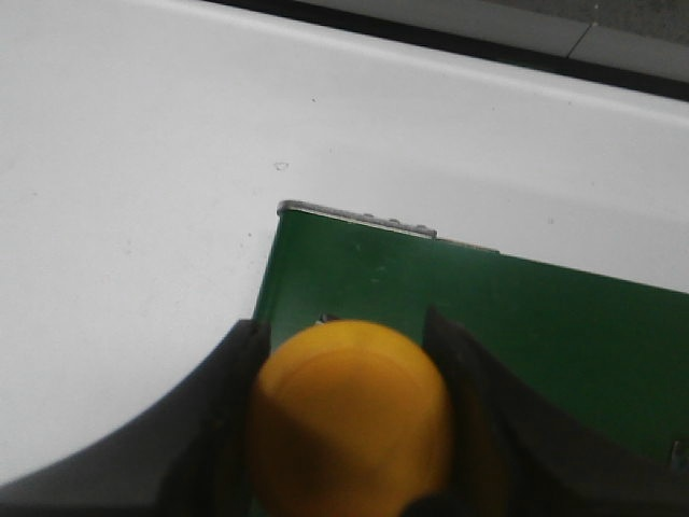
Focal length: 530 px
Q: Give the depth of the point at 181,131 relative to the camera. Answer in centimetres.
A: Around 34.5 centimetres.
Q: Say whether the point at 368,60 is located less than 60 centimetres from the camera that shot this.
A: Yes
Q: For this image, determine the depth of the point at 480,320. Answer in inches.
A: 9.9 inches, roughly.
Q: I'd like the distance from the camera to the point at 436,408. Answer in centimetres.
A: Looks like 10.0 centimetres.
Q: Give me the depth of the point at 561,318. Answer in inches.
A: The camera is 10.0 inches from the point at 561,318.
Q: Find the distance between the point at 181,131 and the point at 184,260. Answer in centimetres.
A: 8.7 centimetres
